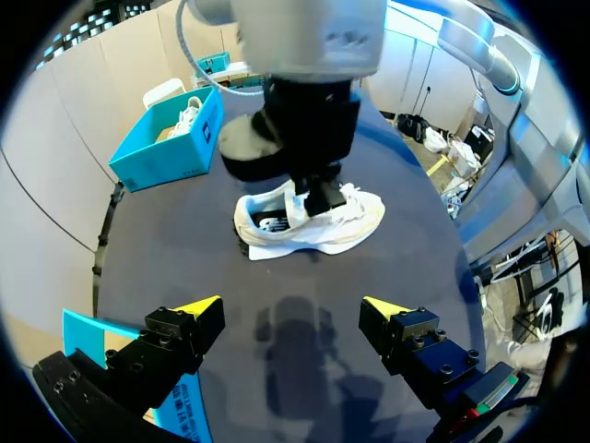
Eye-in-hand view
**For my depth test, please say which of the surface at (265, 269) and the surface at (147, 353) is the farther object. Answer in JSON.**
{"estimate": "surface at (265, 269)"}

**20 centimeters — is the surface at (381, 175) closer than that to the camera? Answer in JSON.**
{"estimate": false}

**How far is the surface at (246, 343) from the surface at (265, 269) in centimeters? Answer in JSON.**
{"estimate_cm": 14.1}

